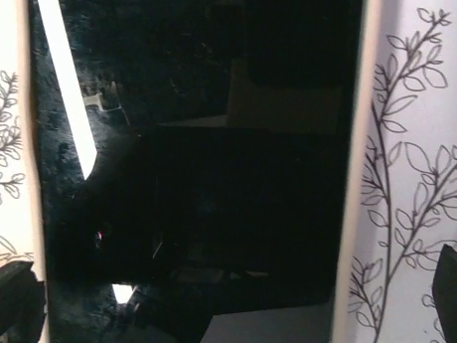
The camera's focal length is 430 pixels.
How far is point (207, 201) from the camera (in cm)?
10.7
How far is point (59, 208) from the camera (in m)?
0.111
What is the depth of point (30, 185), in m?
0.112
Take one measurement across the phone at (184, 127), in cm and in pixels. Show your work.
True size ≈ 8.1 cm
Opposite edges: (37, 127), (367, 127)
Apparent size = 367 - 37 = 330 px
